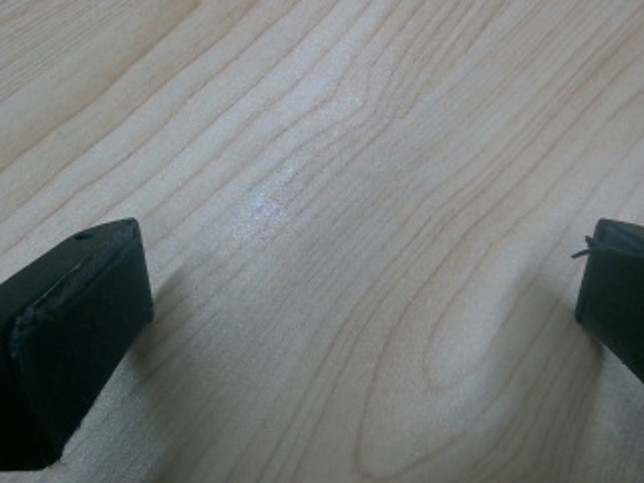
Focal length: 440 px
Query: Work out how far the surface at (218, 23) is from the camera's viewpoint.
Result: Somewhere near 0.128 m.
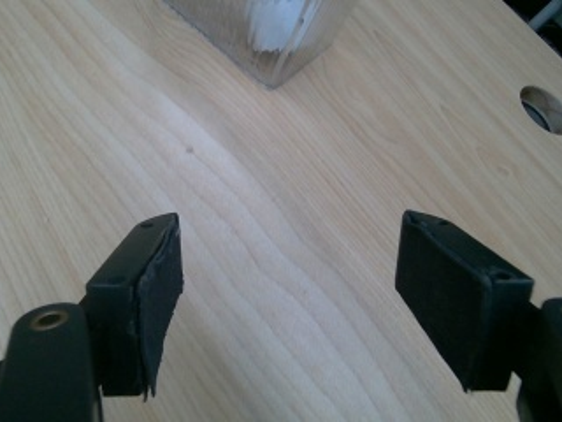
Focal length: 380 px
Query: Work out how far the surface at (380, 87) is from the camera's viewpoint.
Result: Somewhere near 0.268 m.
